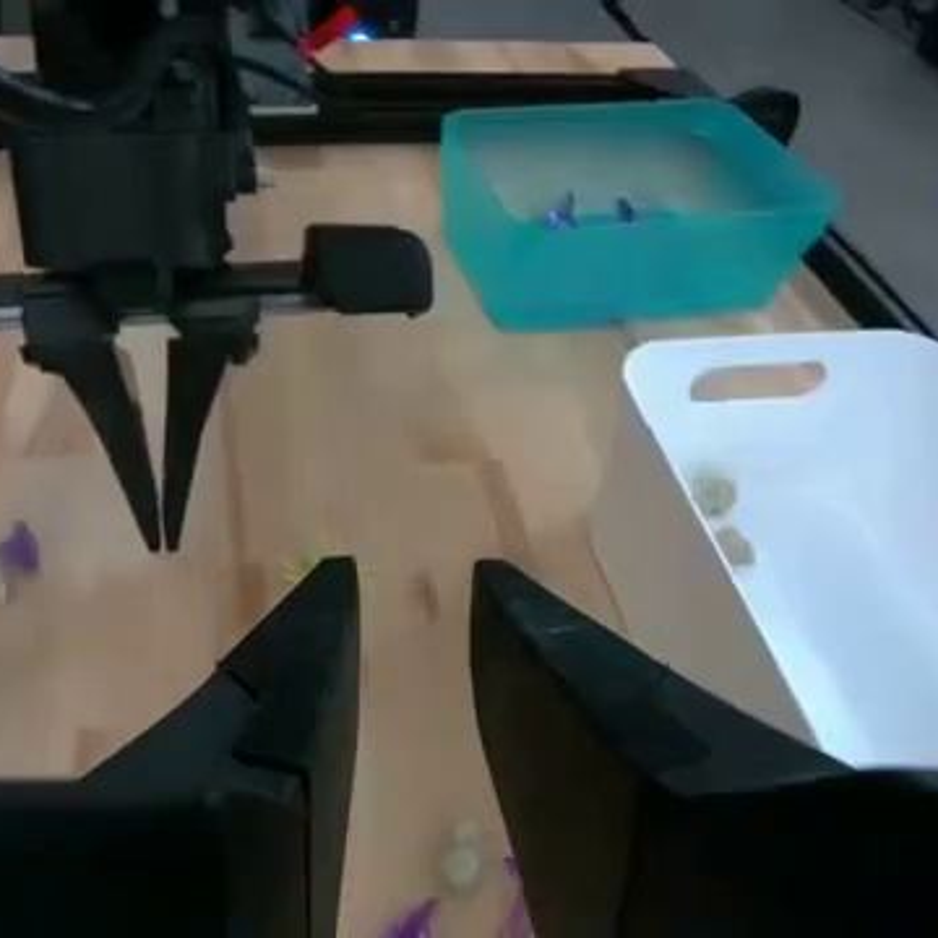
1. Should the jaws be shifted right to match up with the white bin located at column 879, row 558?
Yes.
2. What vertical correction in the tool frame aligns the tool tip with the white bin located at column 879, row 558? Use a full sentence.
The up/down move of the end effector in its own frame that lines it up with the white bin located at column 879, row 558 is 101 mm down.
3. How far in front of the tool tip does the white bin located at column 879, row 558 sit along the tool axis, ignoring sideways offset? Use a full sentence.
The approach depth from the fingertips to the white bin located at column 879, row 558 is about 213 mm.
